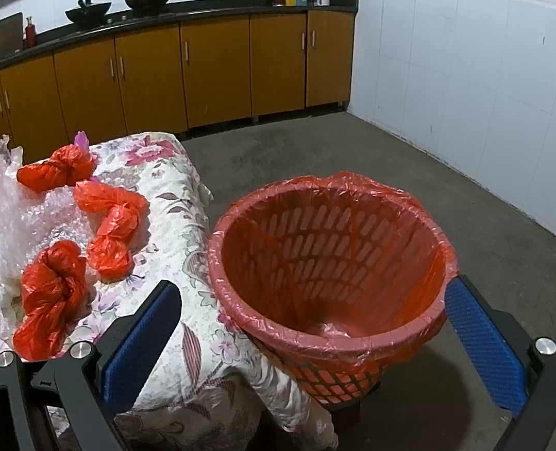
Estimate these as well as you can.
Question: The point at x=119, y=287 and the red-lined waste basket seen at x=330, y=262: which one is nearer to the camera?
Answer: point at x=119, y=287

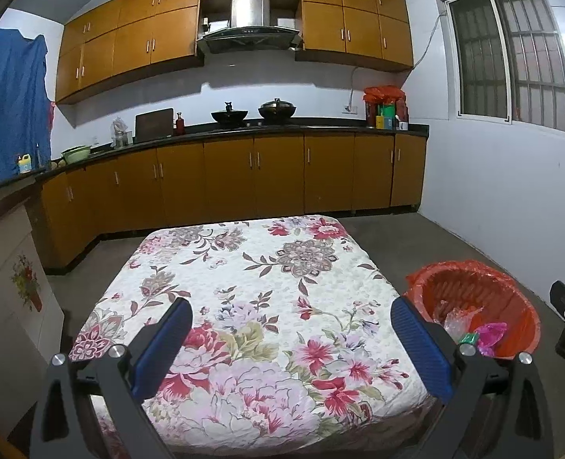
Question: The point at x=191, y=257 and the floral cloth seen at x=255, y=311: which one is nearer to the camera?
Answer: floral cloth seen at x=255, y=311

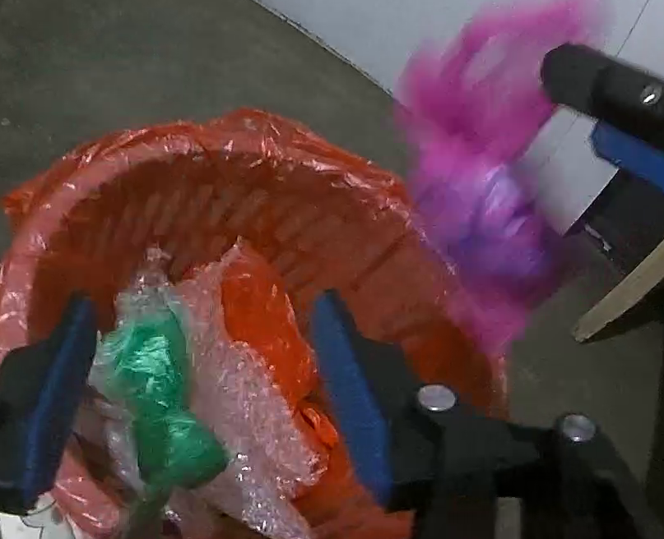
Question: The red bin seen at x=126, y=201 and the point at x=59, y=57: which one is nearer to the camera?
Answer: red bin seen at x=126, y=201

